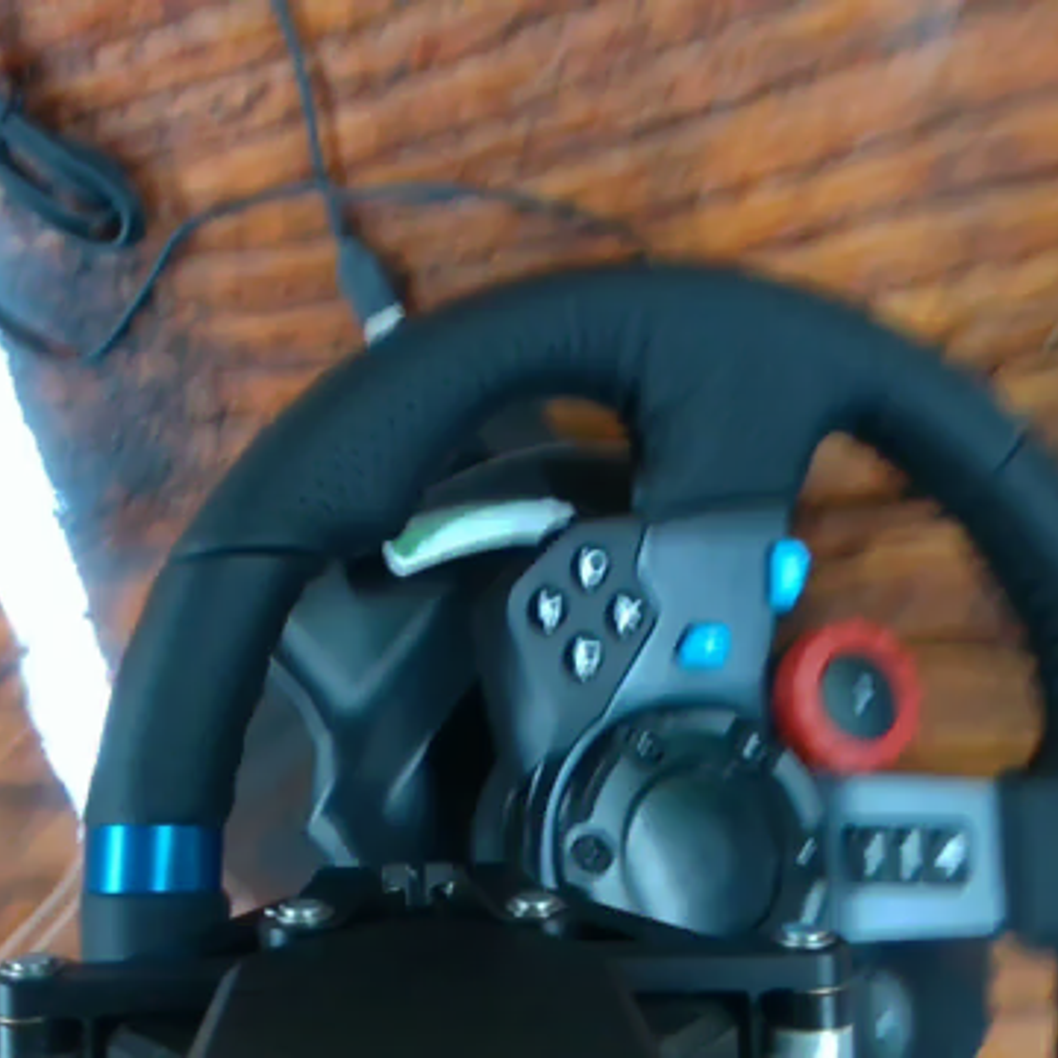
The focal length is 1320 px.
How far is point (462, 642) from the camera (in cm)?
35.5
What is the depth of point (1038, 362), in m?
0.406
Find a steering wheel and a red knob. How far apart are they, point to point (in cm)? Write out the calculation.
Steering wheel: pixel (742, 368), depth ~ 31.0 cm
Red knob: pixel (844, 692), depth ~ 32.2 cm
Gap in the image plane ~ 8.1 cm
Depth gap = 32.2 - 31.0 = 1.2 cm
Total distance = sqrt(gap in the image plane**2 + depth gap**2) = sqrt(8.1**2 + 1.2**2) = 8.2 cm
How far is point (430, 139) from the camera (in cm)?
42.6
